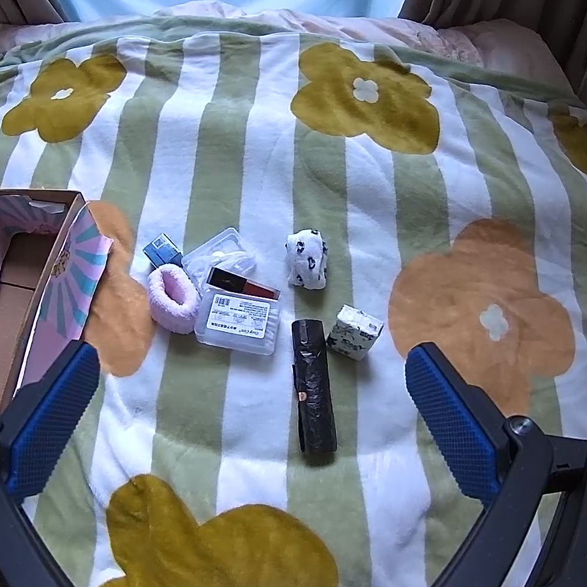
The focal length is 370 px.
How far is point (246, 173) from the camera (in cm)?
50.2
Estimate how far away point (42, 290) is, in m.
0.329
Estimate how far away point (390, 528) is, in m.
0.246
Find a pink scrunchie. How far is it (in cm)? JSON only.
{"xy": [173, 296], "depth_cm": 40.2}
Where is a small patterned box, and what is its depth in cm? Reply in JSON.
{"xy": [354, 331], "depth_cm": 35.1}
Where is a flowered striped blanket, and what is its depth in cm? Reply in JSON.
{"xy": [467, 206], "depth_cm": 43.0}
